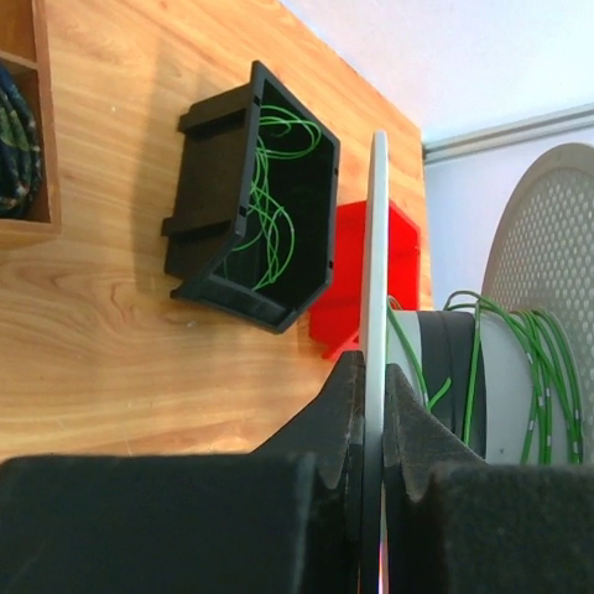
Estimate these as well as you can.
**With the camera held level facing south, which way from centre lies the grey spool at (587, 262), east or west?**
west

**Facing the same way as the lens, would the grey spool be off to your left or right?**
right

